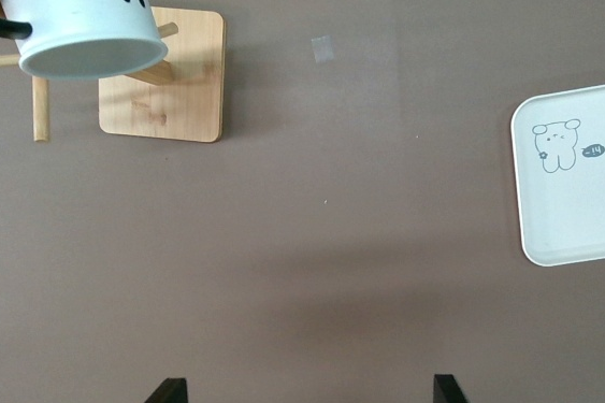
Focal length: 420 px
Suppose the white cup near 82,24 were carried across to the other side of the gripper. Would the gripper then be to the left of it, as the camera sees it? Yes.
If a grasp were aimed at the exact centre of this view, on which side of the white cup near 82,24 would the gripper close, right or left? Right.
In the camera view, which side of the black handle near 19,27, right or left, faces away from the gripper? Left.
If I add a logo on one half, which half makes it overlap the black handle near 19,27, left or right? Left.
